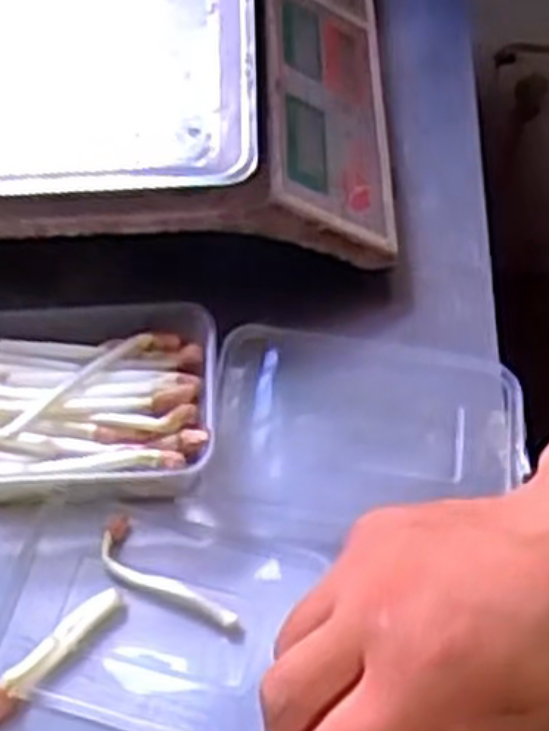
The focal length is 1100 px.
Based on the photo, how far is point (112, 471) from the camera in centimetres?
56.0

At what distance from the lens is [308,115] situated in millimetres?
657

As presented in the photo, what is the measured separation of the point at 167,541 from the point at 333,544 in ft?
0.293

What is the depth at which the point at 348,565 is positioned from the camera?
1.076ft

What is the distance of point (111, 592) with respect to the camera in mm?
560

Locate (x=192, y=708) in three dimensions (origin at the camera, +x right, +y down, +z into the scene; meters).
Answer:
(-0.041, 0.170, 0.538)

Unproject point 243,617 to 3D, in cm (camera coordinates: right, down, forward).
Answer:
(-1.6, 13.1, 56.7)

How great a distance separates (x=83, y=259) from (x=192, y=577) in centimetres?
19.2

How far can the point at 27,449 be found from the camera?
57.2 cm

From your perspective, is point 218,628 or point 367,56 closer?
point 218,628

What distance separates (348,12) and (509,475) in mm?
322

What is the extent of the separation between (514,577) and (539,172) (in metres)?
1.219

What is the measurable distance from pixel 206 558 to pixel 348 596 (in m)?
0.276

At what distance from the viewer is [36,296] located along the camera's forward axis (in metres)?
0.645

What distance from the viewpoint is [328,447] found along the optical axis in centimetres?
60.3

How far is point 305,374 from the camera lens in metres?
0.622

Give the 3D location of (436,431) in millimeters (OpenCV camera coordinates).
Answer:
(89, 37, 612)

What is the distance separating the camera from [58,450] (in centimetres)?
57.1

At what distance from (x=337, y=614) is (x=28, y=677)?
0.280m
